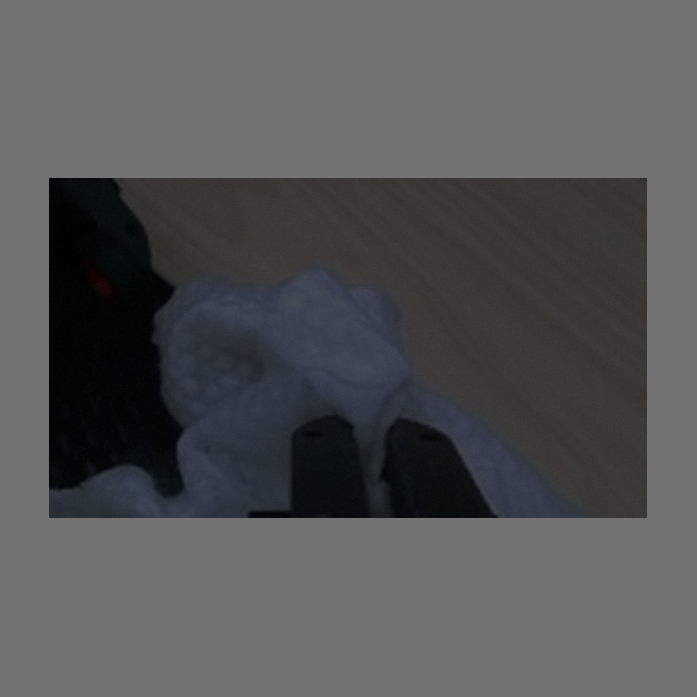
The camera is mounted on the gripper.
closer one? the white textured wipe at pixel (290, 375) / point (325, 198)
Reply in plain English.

Between the white textured wipe at pixel (290, 375) and point (325, 198), the one more in the foreground is the white textured wipe at pixel (290, 375).

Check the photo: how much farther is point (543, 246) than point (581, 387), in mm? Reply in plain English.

Relative to point (581, 387), point (543, 246) is further back by 35 millimeters.

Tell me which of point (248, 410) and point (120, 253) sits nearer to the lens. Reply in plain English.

From the camera's viewpoint, the closer of point (248, 410) and point (120, 253) is point (248, 410).

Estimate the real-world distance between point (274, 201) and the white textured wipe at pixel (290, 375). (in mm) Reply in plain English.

The estimated distance from the white textured wipe at pixel (290, 375) to point (274, 201) is 133 millimeters.

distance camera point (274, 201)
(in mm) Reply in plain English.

Point (274, 201) appears at a camera distance of 224 millimeters.

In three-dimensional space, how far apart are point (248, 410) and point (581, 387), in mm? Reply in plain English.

The segment joining point (248, 410) and point (581, 387) has a length of 119 millimeters.

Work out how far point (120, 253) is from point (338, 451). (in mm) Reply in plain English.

Point (338, 451) lies at a distance from point (120, 253) of about 93 millimeters.

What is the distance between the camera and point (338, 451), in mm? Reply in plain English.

The distance between the lens and point (338, 451) is 85 millimeters.

